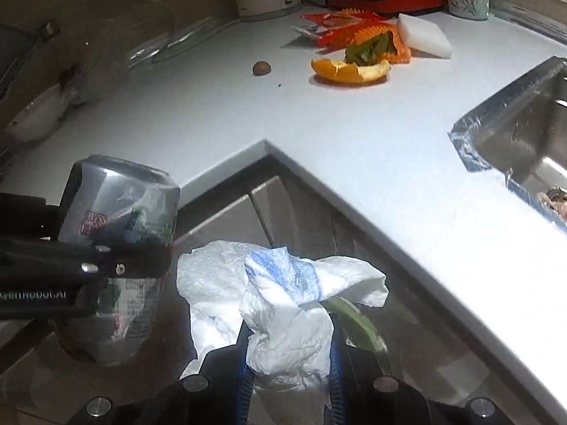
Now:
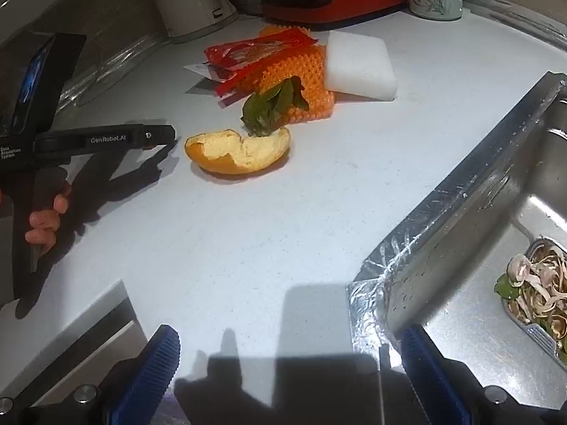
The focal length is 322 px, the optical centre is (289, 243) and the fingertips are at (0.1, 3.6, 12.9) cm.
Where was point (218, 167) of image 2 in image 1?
[343, 75]
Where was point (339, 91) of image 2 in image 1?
[414, 48]
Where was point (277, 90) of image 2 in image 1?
[376, 39]
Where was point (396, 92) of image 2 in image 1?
[451, 55]
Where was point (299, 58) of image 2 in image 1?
[381, 27]
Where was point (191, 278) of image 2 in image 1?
[332, 130]
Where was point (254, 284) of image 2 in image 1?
[382, 131]
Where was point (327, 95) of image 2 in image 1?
[407, 49]
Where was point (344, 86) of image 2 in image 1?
[418, 44]
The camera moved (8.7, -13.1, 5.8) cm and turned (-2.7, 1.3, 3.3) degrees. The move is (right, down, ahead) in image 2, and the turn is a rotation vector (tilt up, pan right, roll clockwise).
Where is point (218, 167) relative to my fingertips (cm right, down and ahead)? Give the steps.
Match in image 1: (343, 75)
Lens distortion: too large to triangulate
Estimated depth: about 22.5 cm
Right of the camera: about -5.2 cm
Down from the camera: about -5.6 cm
Offset = (right, down, depth) - fingertips = (-5.2, -5.6, 22.5) - (0.1, 3.6, 12.9) = (-5.3, -9.2, 9.6) cm
Would the fingertips close on that exact spot? no
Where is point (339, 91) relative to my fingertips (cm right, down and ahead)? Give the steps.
Match in image 1: (414, 48)
Lens distortion: too large to triangulate
Estimated depth: about 24.8 cm
Right of the camera: about 4.3 cm
Down from the camera: about -12.9 cm
Offset = (right, down, depth) - fingertips = (4.3, -12.9, 24.8) - (0.1, 3.6, 12.9) = (4.2, -16.5, 11.9) cm
Would the fingertips close on that exact spot? no
